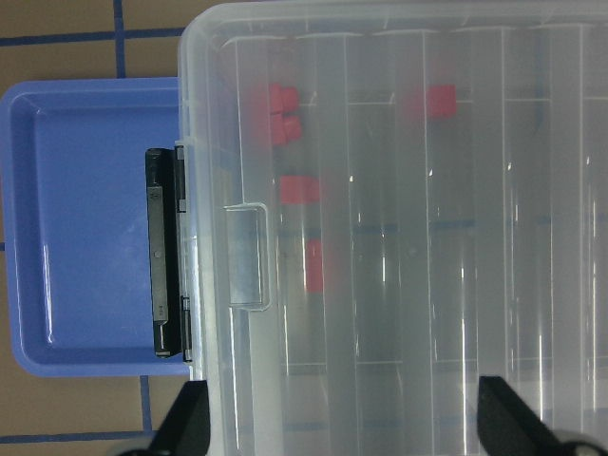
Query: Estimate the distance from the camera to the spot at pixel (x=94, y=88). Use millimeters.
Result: 482 mm
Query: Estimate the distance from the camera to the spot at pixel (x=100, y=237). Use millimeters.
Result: 515 mm
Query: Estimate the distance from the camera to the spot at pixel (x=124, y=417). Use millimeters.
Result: 530 mm
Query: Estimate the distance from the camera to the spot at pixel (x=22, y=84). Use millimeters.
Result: 480 mm
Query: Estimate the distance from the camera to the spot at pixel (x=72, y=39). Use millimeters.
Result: 503 mm
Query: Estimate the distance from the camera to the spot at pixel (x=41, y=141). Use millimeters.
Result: 507 mm
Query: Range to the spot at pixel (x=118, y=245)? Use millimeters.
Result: 516 mm
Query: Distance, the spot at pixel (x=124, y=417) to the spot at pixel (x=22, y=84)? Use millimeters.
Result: 401 mm
